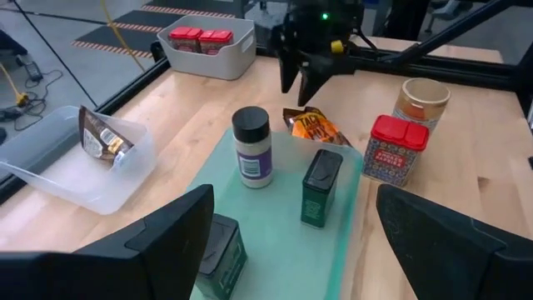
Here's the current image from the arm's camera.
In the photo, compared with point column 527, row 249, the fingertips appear higher.
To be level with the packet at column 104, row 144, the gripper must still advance 287 mm.
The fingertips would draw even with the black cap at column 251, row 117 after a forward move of 218 mm.
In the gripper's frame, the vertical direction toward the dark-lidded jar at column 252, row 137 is down.
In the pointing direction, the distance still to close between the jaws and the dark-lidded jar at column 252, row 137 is 204 mm.
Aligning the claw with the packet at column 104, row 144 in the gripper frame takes 259 mm to the left and 71 mm down.
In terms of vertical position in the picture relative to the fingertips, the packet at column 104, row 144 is further up.
